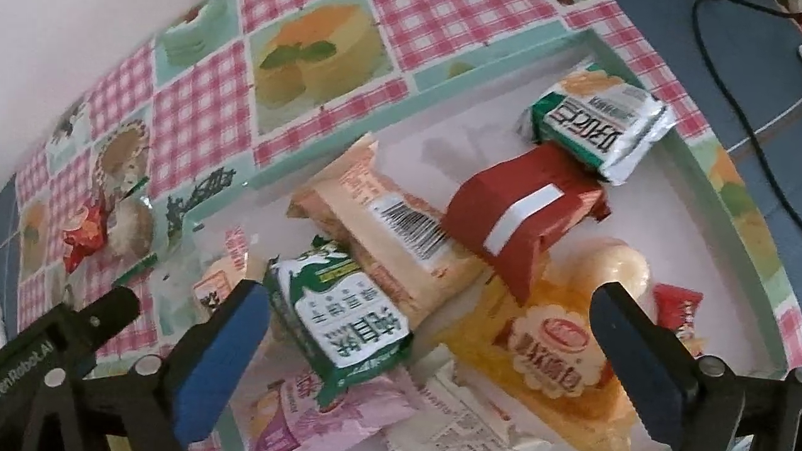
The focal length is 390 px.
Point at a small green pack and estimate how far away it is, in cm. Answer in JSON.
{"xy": [351, 332], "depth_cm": 14.4}
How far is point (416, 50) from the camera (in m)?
0.264
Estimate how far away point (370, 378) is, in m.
0.147
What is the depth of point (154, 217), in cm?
26.2
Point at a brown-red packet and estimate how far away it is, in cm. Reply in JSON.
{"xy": [515, 207], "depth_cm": 14.7}
